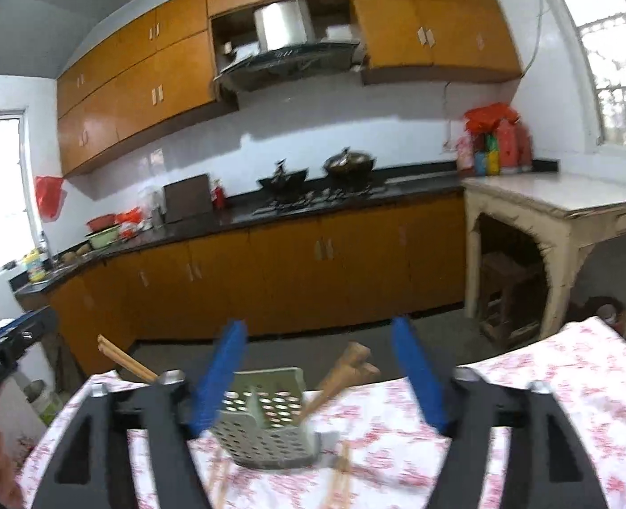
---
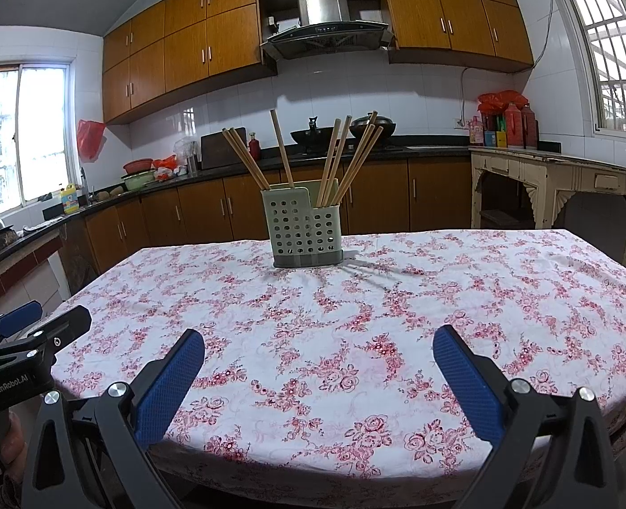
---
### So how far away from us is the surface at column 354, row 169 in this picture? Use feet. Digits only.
1.3

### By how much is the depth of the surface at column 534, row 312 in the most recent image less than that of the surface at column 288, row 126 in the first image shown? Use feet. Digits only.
4.9

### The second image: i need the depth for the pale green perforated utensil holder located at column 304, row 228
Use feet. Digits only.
1.6

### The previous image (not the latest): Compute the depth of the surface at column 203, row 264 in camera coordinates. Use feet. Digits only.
4.9

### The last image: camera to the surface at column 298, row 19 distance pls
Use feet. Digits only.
5.3

